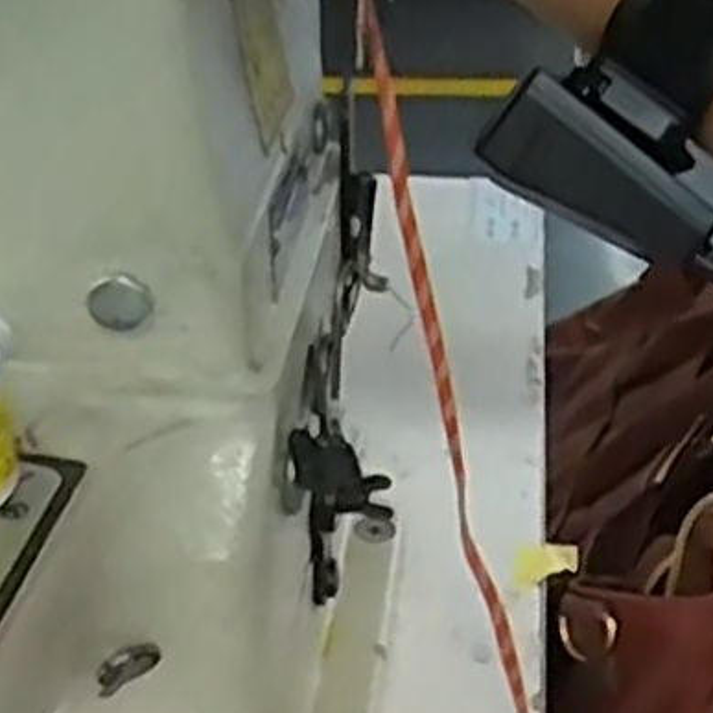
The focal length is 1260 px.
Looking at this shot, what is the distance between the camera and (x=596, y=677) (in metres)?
0.502

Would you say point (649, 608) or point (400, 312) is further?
point (400, 312)

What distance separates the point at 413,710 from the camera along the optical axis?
1.383 feet

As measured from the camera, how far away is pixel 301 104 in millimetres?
355

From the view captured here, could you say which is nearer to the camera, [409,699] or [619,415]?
[409,699]

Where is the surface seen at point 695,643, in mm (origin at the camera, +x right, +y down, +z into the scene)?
(130, 111, 481)

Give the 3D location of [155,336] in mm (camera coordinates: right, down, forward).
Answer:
(-47, -5, 294)

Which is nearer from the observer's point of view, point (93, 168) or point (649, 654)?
point (93, 168)

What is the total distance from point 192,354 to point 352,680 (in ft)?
0.545

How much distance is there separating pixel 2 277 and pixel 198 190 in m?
0.054

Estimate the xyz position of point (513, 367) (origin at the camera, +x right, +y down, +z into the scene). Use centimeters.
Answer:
(7.4, 0.5, 58.9)

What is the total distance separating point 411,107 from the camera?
1.373 ft

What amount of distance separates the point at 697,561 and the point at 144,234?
0.304 m

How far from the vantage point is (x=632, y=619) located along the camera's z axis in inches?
19.19

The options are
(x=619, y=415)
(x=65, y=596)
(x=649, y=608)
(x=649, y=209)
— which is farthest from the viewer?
(x=619, y=415)

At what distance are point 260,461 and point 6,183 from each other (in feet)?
0.284

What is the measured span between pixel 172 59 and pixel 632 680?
33.5 centimetres

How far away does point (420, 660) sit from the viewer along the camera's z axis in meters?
0.442

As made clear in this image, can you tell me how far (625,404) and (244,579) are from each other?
0.409m

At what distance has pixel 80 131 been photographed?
0.273m

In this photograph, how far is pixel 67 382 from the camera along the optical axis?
299 millimetres

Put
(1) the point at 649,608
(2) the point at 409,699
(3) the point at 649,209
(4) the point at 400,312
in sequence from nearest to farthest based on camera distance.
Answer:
(3) the point at 649,209
(2) the point at 409,699
(1) the point at 649,608
(4) the point at 400,312

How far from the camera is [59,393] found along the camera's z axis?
0.298m
